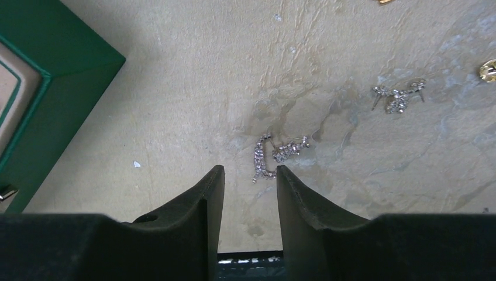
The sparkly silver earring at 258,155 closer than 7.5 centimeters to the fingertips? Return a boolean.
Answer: true
